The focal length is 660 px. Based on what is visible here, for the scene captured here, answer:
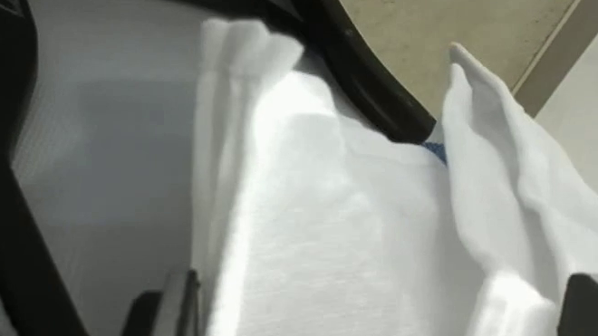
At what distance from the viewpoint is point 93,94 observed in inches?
16.10

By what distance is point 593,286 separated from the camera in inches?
6.02

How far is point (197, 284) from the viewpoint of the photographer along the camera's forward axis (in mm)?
146

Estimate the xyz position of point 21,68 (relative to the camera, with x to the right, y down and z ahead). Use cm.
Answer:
(-15.4, -5.5, 36.3)

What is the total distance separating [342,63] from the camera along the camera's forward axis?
0.64 m

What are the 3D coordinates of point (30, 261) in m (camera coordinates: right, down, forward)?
(-0.094, 0.033, 0.225)

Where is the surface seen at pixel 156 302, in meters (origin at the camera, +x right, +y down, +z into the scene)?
(-0.031, 0.029, 0.141)

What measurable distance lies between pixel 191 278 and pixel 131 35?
15.03 inches

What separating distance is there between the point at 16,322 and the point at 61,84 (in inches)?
9.26

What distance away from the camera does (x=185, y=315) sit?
0.431ft

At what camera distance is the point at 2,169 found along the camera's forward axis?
281 mm

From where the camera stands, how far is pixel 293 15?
0.68m

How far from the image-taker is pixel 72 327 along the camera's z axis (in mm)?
196

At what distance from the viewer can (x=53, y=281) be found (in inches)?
8.55
